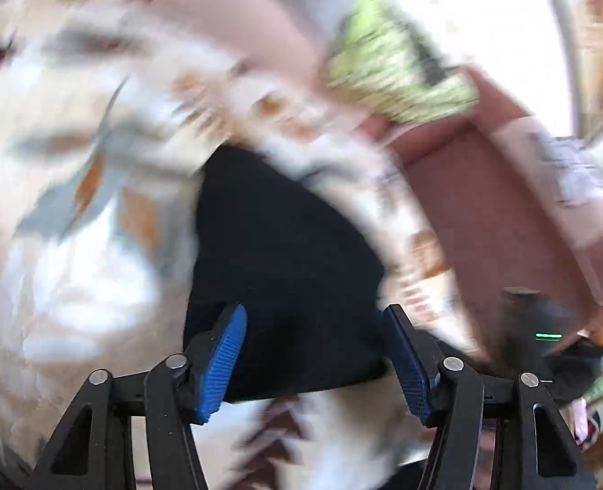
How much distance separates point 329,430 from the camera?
17.3 cm

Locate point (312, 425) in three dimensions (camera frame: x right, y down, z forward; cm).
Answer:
(0.6, 12.7, 16.7)

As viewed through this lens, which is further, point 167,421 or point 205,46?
point 205,46

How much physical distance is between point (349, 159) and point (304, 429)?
47.4cm

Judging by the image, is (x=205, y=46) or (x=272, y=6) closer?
(x=205, y=46)

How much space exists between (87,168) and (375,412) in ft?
0.981

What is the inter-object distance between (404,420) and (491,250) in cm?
55.3

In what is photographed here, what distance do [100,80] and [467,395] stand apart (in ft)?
0.989

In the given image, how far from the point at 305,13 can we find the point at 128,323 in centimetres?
64.1

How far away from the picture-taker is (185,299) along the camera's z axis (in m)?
0.155

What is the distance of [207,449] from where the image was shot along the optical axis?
113 mm

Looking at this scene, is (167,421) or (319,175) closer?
(167,421)

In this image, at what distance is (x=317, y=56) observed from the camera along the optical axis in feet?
1.743

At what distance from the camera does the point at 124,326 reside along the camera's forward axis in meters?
0.119

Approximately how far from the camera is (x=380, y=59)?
502 mm

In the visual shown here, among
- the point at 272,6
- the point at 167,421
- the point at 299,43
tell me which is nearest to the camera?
the point at 167,421

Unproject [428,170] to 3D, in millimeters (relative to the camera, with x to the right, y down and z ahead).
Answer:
(408, -241, 808)

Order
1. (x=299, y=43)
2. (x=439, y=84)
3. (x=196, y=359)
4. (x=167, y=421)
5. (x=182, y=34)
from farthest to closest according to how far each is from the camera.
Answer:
(x=439, y=84) → (x=299, y=43) → (x=182, y=34) → (x=196, y=359) → (x=167, y=421)

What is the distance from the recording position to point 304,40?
49.8 centimetres

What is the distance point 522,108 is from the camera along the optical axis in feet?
1.893

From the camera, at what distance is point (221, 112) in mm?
292

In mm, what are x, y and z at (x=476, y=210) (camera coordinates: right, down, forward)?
(483, -94, 659)

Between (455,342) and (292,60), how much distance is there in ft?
2.205
